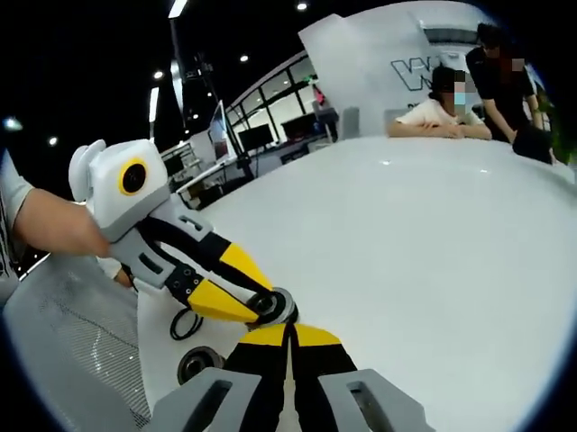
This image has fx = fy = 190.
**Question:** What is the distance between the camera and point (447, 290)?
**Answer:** Roughly 104 mm.

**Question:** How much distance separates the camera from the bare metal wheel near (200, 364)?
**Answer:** The depth is 96 mm.

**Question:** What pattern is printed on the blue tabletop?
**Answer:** The tabletop is plain white, not blue.

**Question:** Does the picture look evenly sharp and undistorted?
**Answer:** No, it has strong fisheye distortion with dark corners, and the background is rather soft.

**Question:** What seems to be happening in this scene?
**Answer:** A hand-held gripper seems to be grasping a small round metal part at the table, right by the camera's own gripper.

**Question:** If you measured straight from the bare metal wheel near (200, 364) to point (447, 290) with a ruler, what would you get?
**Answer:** approx 189 mm

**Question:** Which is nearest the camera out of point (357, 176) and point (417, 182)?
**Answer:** Point (417, 182), I think.

